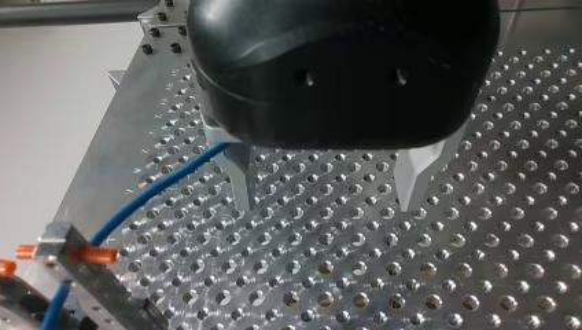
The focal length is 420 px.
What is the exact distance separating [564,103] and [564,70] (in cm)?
4.3

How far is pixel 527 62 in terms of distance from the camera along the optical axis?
0.363 m

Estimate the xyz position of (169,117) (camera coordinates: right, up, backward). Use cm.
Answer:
(-10.6, 4.8, -35.4)

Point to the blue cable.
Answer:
(146, 195)

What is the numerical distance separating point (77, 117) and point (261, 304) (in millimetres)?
270

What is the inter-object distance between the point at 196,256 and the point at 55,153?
0.181 m

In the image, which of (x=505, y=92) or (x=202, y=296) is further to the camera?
(x=505, y=92)

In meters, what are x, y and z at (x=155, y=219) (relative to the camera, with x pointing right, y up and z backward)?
(-0.097, -0.032, -0.293)

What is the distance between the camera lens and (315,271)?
256mm

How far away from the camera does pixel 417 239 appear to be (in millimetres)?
266

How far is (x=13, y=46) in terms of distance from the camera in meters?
0.495

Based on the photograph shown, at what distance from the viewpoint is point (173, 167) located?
0.322 meters

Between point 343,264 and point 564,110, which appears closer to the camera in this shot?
point 343,264

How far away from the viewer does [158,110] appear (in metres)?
0.361

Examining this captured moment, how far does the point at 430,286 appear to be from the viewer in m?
0.243

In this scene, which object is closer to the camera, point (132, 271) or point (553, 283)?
point (553, 283)

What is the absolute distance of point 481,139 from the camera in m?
0.310

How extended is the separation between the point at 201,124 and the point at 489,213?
0.228 m
